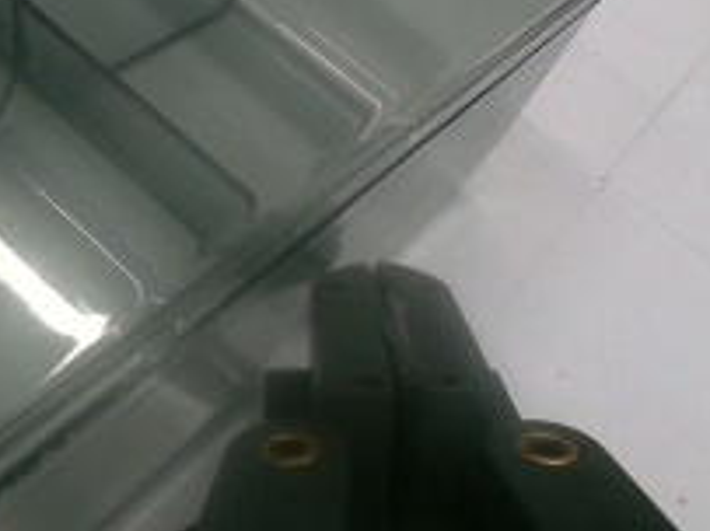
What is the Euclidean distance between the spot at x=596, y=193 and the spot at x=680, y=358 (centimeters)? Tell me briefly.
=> About 4 centimetres.
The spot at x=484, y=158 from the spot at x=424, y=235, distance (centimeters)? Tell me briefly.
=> Roughly 3 centimetres.
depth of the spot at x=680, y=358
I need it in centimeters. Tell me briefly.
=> It's about 15 centimetres away.
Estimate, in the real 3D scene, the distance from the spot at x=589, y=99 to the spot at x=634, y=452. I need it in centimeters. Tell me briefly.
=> Around 9 centimetres, point to point.
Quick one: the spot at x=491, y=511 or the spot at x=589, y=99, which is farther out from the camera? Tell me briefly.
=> The spot at x=589, y=99 is more distant.
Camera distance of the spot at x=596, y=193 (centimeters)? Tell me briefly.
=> Maybe 16 centimetres.
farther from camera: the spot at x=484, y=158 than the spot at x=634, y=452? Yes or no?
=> yes
